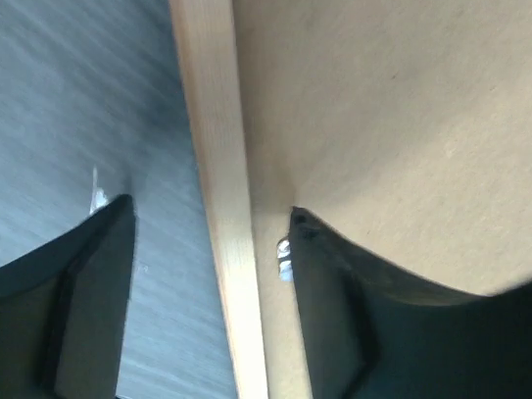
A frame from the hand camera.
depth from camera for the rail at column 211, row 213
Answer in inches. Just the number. 6.2
